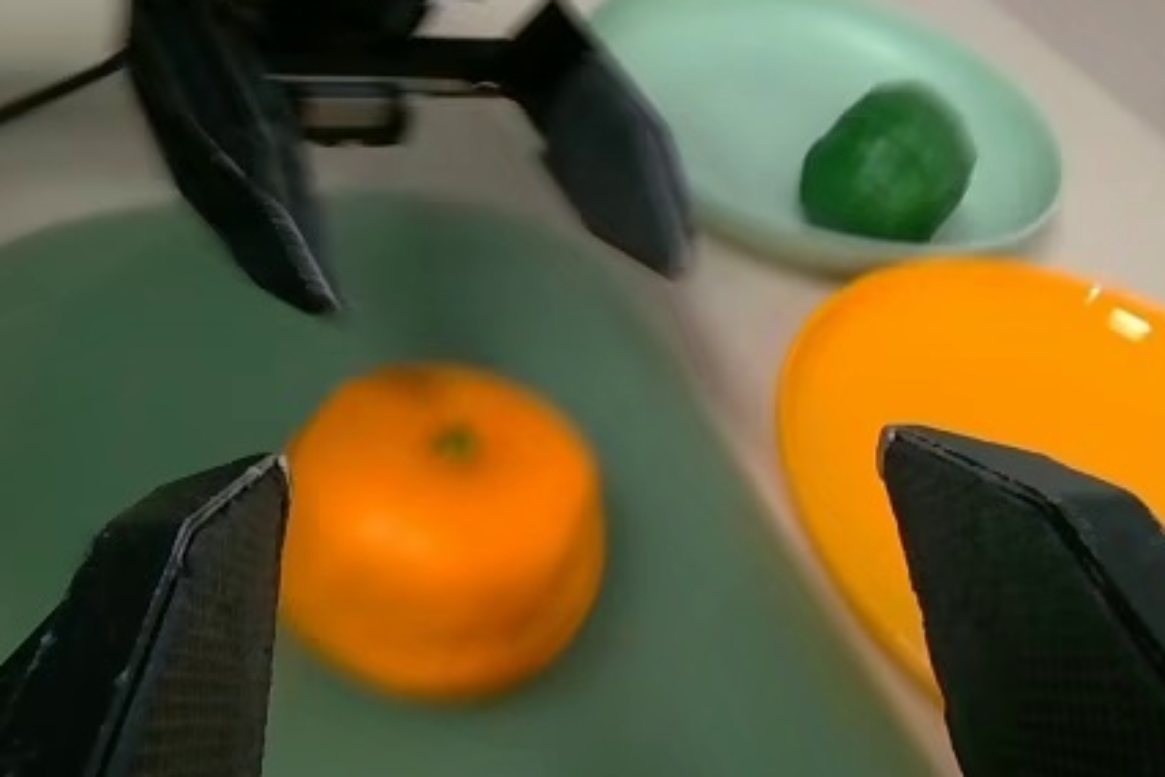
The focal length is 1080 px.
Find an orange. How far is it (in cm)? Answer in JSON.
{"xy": [443, 571], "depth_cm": 20.0}
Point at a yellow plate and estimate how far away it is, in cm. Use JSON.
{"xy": [1079, 372], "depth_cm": 35.0}
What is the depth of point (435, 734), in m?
0.231
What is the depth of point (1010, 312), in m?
0.358
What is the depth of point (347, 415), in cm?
21.7
